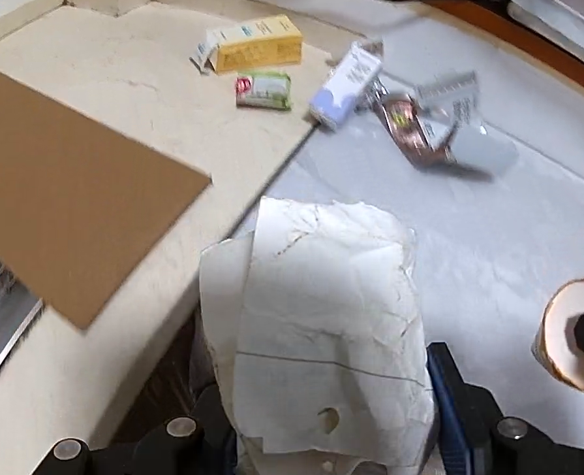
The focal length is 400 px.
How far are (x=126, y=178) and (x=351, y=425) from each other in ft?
1.014

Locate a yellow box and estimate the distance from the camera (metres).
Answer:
(256, 45), 0.452 metres

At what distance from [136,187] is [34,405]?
0.194 meters

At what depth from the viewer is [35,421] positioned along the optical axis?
20.7 centimetres

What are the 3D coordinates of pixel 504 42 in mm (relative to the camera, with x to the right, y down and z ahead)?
(253, -245, 400)

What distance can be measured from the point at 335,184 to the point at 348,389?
298 millimetres

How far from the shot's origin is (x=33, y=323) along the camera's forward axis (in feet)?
0.808

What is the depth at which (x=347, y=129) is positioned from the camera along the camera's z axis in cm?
42.2

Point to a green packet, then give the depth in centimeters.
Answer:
(266, 91), 41.7 centimeters

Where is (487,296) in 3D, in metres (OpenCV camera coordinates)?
(0.170, 0.052, 0.320)

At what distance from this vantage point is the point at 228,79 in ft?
1.475

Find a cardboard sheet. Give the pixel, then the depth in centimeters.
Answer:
[40,178], 31.6 centimeters

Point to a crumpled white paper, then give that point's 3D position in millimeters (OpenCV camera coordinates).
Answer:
[321, 328], at (6, 20, 89)

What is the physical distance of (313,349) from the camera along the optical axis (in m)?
0.087

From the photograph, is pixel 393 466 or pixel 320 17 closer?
pixel 393 466

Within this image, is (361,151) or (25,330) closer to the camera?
(25,330)

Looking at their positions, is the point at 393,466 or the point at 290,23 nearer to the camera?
the point at 393,466

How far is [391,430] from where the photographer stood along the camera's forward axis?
0.083 m

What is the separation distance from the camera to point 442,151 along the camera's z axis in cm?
37.3

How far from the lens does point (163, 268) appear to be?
0.954 ft
